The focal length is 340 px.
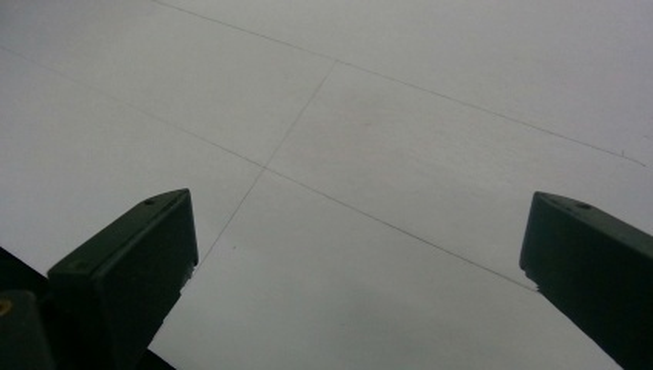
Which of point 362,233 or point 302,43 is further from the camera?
point 302,43

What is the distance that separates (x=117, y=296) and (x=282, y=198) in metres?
0.13

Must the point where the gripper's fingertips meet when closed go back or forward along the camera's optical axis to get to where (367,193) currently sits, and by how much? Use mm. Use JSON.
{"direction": "forward", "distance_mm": 76}

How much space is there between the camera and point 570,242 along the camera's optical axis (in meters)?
0.07

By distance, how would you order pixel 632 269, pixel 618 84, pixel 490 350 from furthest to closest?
pixel 618 84
pixel 490 350
pixel 632 269

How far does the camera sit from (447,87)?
21.5 centimetres

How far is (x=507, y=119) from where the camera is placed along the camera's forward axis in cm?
20.1

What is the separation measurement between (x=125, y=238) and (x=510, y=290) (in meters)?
0.17

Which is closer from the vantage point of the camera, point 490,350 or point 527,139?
point 490,350

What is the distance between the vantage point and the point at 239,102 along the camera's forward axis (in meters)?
0.22

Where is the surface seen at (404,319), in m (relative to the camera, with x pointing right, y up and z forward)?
(0.037, -0.065, 0.160)

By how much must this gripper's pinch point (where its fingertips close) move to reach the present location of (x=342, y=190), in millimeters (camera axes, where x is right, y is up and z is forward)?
(1, 3, 78)

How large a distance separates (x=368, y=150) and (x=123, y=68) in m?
0.19

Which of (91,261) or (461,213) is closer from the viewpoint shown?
(91,261)

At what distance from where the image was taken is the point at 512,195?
18.1cm

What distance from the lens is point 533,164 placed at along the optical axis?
0.615 ft

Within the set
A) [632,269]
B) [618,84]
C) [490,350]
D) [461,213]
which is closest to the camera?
[632,269]

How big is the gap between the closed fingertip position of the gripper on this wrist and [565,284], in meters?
0.06

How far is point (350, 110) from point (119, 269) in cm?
17.1

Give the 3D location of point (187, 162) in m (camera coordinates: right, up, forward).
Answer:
(-0.085, 0.013, 0.205)

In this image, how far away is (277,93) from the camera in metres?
0.22

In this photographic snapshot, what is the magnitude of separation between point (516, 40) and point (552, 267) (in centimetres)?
20.3

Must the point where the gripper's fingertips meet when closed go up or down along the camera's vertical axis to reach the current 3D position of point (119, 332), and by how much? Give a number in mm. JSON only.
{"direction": "down", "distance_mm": 21}

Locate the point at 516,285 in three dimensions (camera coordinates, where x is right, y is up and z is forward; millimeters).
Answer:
(93, -49, 162)

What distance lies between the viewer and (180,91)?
230 millimetres

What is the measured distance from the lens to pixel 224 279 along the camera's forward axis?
0.17 metres

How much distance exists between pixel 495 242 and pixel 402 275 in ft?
0.17
